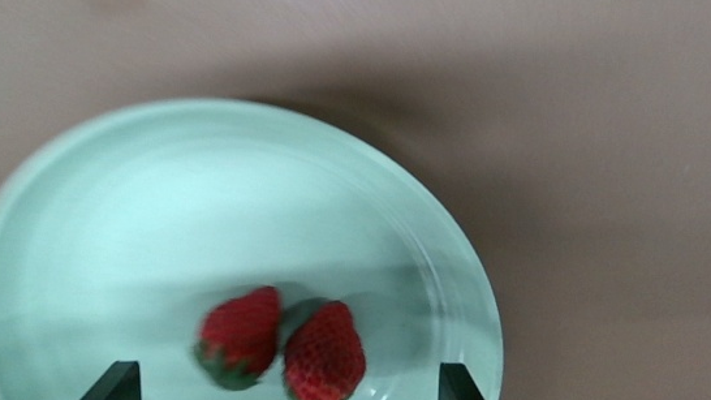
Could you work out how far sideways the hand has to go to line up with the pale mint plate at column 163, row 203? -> 2.0 in to the left
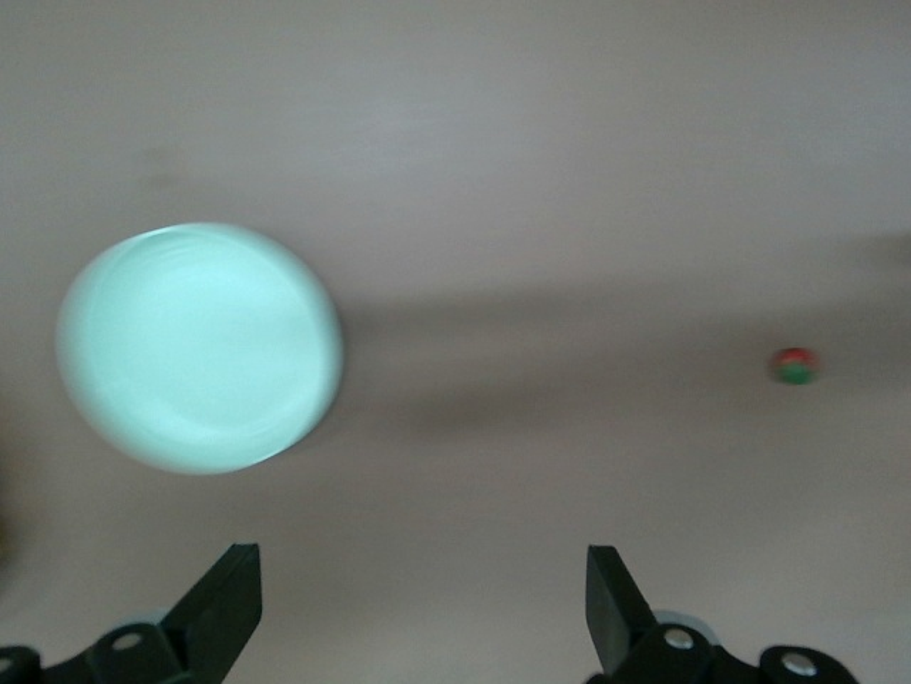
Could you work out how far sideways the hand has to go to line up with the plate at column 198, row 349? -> 8.1 in to the left
